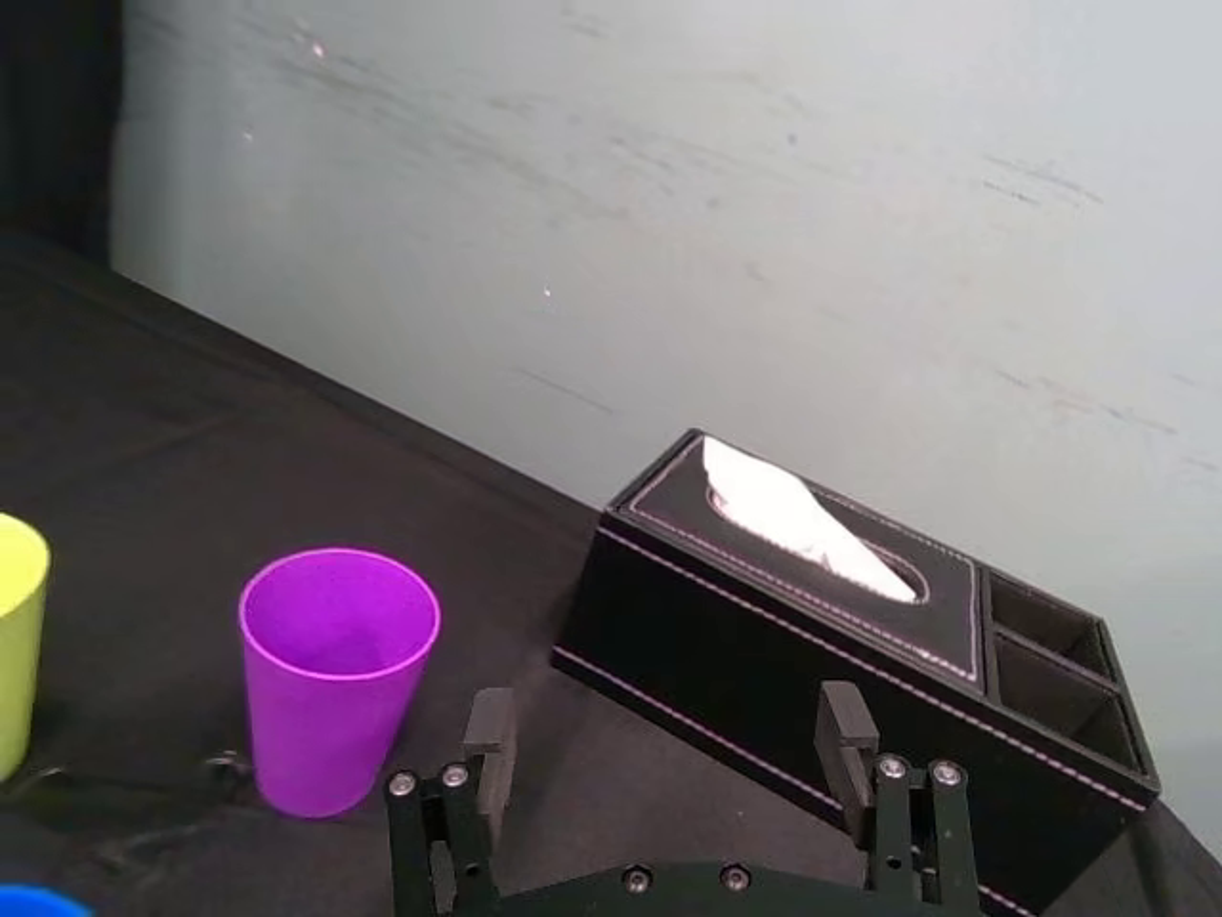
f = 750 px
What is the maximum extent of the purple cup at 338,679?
9.3 centimeters.

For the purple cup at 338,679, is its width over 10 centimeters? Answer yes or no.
No.

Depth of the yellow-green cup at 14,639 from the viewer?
21.9 centimeters.

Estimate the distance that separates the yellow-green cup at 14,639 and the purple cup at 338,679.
9.5 centimeters.

